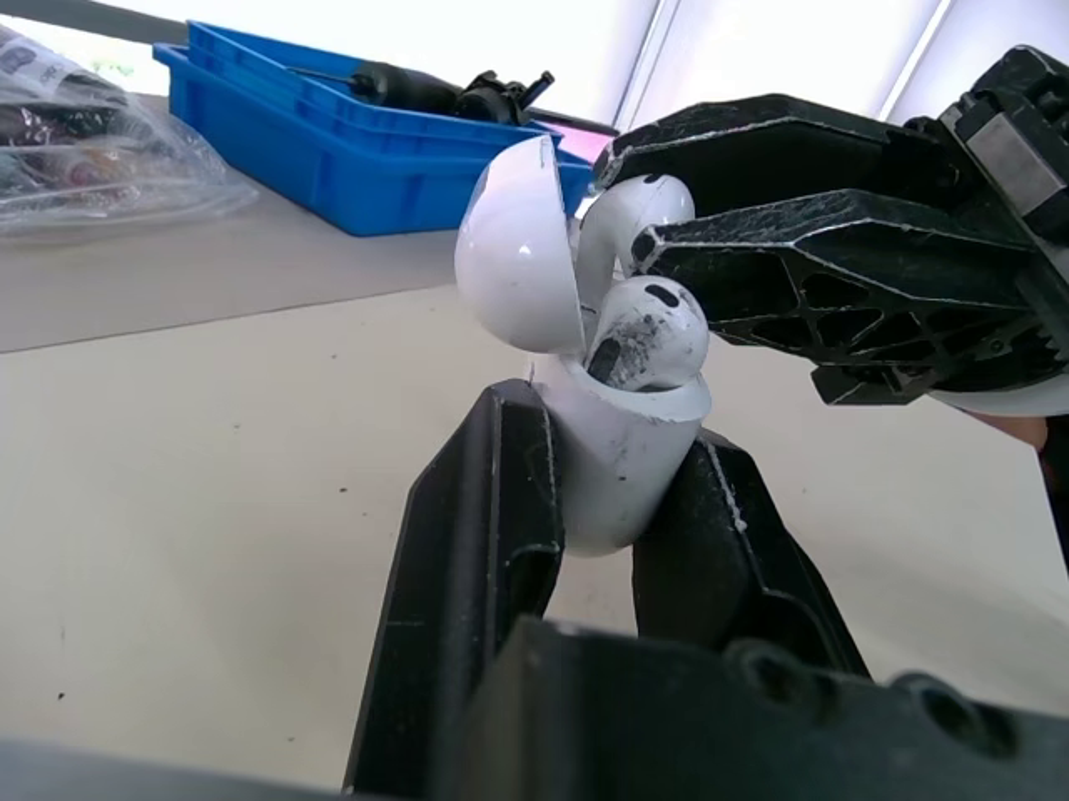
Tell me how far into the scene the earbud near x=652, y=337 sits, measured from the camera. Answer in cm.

about 7.1 centimetres

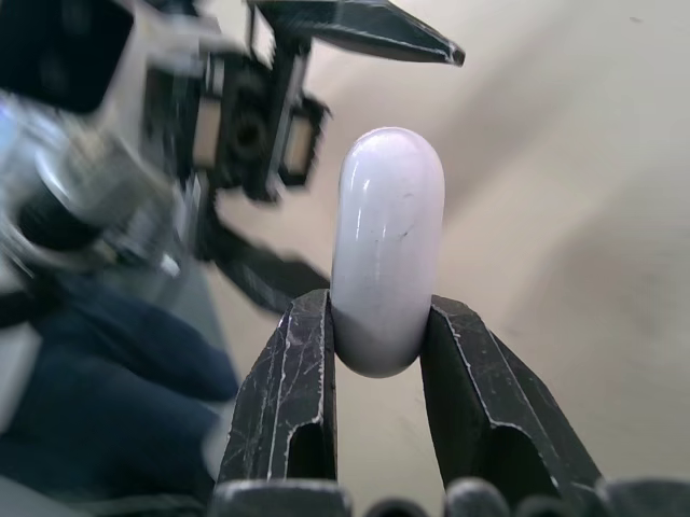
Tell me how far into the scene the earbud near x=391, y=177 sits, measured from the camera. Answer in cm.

about 7.8 centimetres

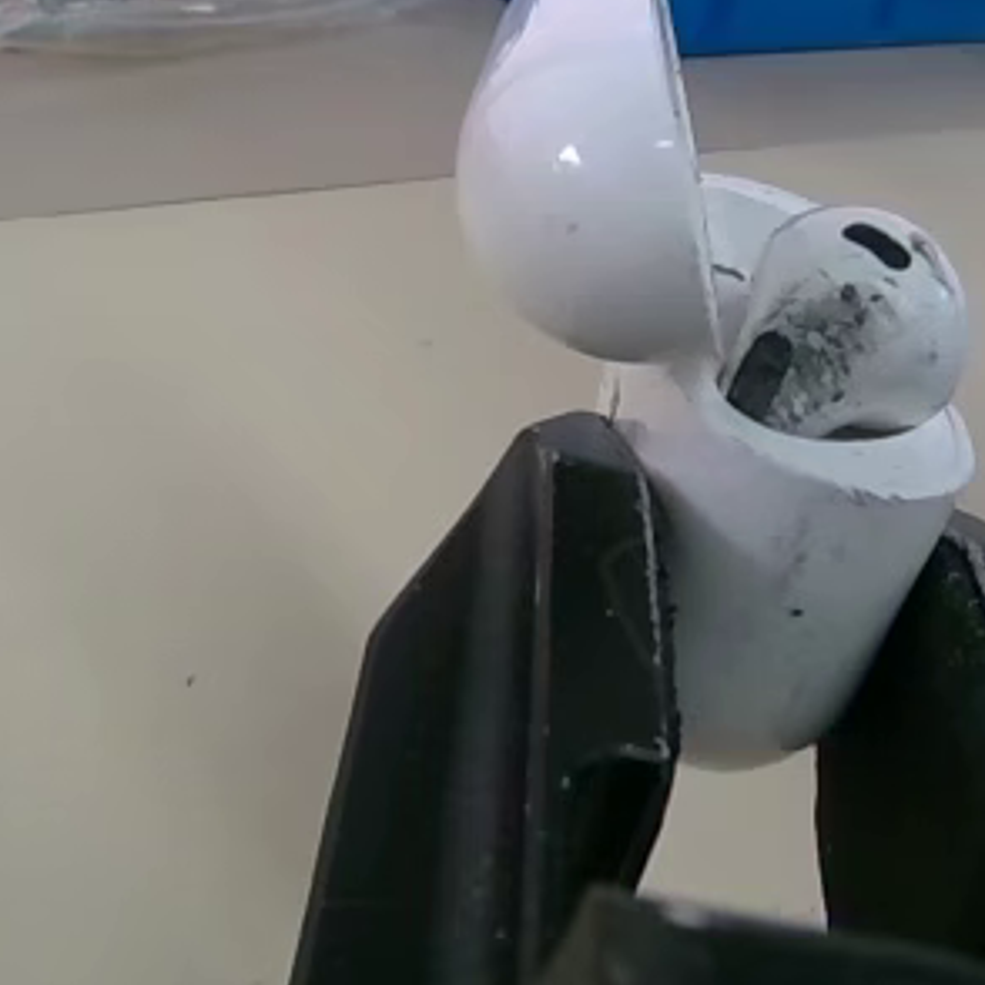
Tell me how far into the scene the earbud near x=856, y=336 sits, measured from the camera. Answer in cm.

about 7.0 centimetres

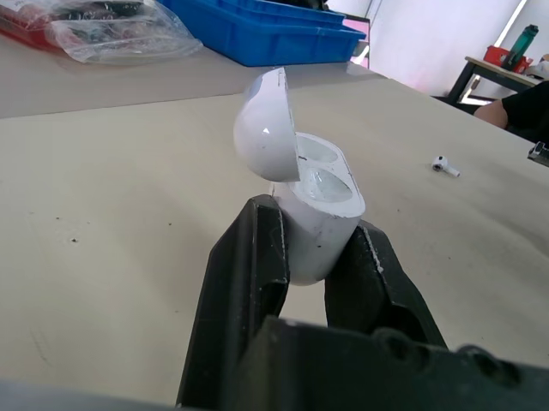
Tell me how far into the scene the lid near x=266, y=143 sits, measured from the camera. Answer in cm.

about 6.3 centimetres

